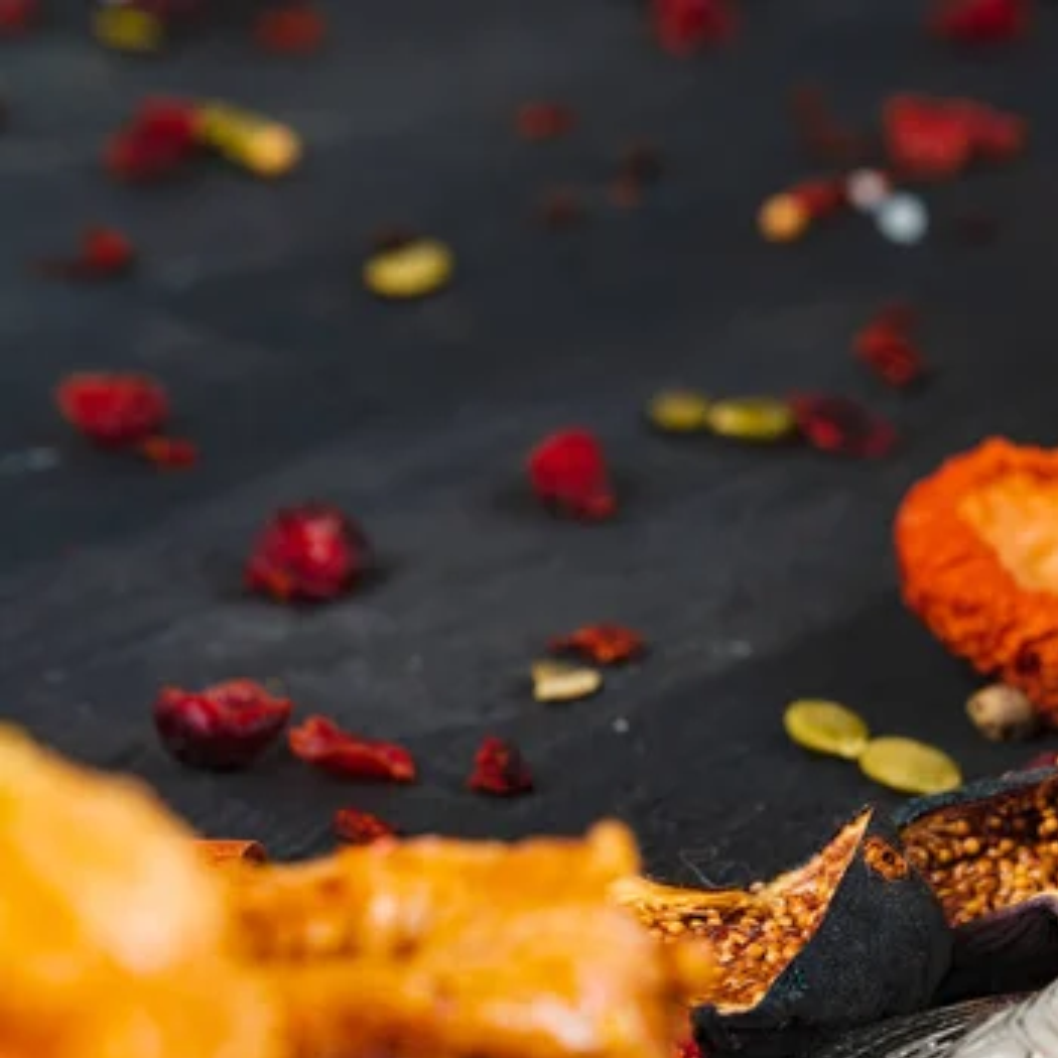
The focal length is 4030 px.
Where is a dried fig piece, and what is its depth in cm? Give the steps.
Pixel: (805, 950)
Edge pixels: (693, 1002), (938, 902)
Size in pixels = √((938 - 693)² + (1002 - 902)²) = 265 px
Real size ≈ 2.1 cm
Depth = focal length · real size / size in pixels = 4030 · 2.1 / 265 = 31.9 cm
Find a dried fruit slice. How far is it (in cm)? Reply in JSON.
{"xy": [1056, 578], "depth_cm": 39.0}
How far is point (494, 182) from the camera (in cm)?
56.4
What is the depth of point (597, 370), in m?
0.492
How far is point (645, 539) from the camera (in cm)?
44.1
